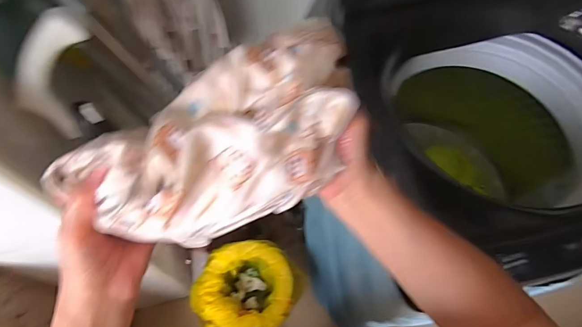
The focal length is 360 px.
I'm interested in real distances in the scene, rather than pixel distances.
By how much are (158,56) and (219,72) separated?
1.195ft

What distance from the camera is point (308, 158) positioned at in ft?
0.875

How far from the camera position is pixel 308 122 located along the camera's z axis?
0.252m

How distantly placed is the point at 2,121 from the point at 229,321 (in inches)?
28.69

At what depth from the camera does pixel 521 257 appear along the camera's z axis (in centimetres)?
46.8

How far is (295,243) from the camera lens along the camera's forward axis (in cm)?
132.2

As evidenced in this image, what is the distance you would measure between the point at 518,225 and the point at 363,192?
34.0 cm

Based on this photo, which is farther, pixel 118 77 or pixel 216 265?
pixel 216 265

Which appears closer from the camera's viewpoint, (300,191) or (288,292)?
(300,191)

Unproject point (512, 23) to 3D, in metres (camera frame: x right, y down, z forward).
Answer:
(0.456, -0.287, 0.743)

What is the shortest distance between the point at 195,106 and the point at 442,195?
0.430 meters

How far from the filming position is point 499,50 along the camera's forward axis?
80.6 cm

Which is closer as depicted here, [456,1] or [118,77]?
[118,77]

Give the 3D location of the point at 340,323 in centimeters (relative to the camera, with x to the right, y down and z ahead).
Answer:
(17.1, 55.0, 122.8)

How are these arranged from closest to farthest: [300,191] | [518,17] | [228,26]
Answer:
[300,191], [228,26], [518,17]

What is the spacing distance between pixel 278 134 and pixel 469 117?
0.991 metres

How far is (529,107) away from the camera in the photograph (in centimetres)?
91.3

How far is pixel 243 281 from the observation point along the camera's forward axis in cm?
111.4

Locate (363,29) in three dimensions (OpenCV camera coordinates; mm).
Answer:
(119, -221, 595)

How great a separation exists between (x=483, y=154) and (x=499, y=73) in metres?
0.312

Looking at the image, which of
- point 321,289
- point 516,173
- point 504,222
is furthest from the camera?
point 321,289

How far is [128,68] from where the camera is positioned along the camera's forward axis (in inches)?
21.37

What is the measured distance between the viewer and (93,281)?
0.277 m
